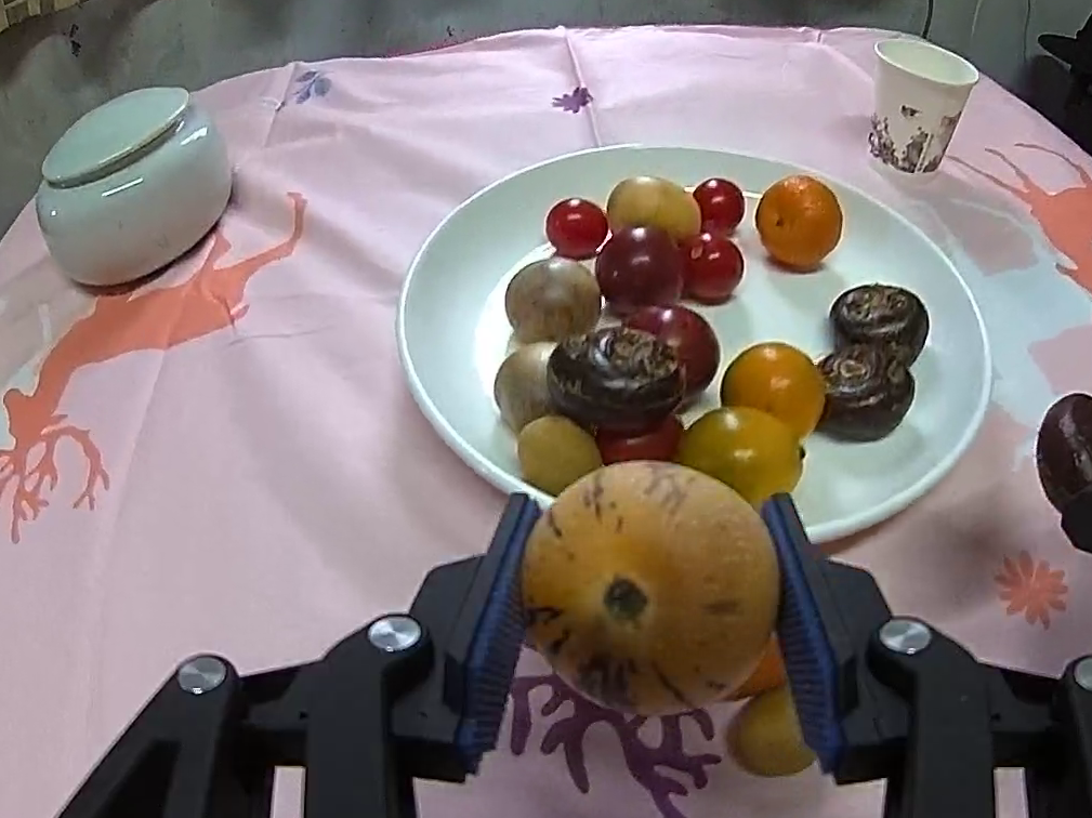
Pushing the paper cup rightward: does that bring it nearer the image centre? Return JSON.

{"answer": "no"}

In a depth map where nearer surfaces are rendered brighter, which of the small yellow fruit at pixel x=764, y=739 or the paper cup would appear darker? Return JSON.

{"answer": "the paper cup"}

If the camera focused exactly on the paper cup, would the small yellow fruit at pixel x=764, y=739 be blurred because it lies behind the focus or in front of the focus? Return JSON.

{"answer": "in front of the focus"}

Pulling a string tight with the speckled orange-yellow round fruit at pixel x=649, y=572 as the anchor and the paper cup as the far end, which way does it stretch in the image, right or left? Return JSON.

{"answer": "right"}

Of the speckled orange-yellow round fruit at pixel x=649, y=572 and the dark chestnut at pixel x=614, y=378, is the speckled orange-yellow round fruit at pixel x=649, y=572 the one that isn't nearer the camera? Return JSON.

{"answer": "no"}

